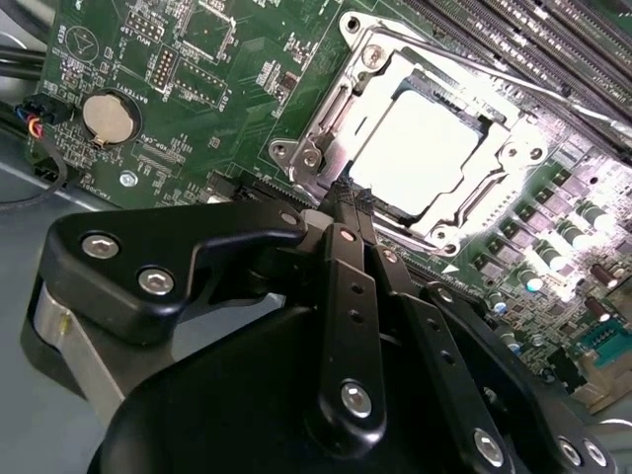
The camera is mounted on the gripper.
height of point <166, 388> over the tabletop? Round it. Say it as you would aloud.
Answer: Twelve centimetres.
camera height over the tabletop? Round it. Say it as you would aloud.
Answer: Sixteen centimetres.
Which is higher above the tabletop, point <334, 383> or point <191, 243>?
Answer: Point <334, 383>.
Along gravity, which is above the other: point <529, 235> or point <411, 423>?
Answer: Point <411, 423>.
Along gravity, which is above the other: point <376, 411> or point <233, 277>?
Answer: Point <376, 411>.
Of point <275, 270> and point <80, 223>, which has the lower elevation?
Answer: Point <275, 270>.
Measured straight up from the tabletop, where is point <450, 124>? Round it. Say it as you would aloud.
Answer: Zero centimetres.
